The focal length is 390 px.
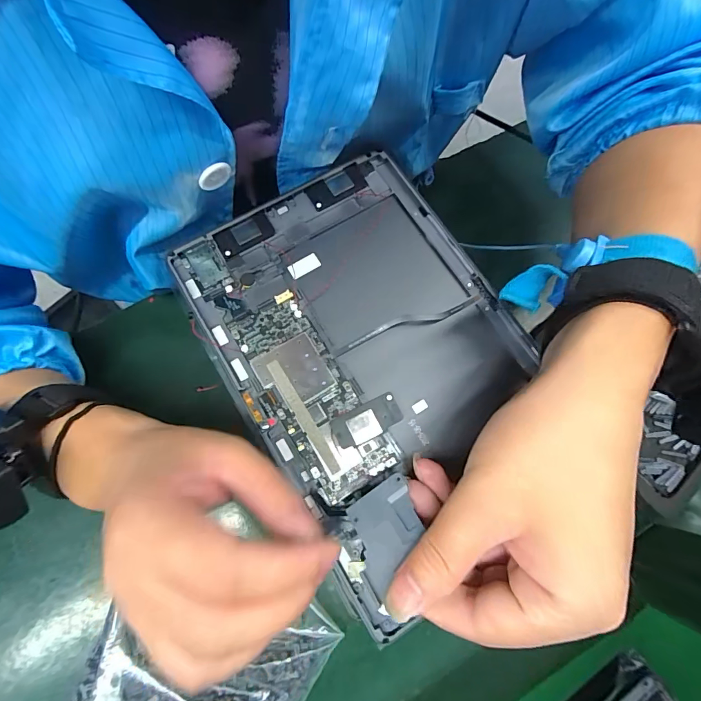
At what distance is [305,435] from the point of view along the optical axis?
223 mm

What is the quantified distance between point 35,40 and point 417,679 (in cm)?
39.8

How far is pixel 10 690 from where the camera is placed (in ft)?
0.845

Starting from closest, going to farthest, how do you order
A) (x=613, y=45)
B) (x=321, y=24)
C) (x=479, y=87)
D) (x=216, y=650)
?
1. (x=216, y=650)
2. (x=321, y=24)
3. (x=613, y=45)
4. (x=479, y=87)

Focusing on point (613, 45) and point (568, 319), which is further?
point (613, 45)

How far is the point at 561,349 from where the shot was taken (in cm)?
15.3

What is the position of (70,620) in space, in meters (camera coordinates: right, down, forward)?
(-0.192, 0.184, 0.266)

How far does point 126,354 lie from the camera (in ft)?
1.019

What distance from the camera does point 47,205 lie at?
19.0 centimetres

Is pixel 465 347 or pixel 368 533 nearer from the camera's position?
pixel 368 533

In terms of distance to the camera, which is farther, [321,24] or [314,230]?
[314,230]

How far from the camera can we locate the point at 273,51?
0.608 feet

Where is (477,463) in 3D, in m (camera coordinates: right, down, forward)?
(0.049, 0.043, 0.150)

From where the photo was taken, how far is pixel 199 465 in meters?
0.168

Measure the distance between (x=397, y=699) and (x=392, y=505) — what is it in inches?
7.55

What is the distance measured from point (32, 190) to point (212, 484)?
0.529 ft

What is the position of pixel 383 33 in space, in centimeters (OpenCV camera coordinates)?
(1.4, -13.6, 16.8)

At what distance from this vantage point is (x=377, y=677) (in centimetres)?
26.6

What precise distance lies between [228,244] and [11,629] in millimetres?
296

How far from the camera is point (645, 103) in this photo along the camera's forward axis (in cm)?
20.2

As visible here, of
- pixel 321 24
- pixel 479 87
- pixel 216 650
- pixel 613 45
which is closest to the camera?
pixel 216 650

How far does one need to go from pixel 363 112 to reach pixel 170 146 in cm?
9.4

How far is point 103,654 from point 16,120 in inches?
11.93
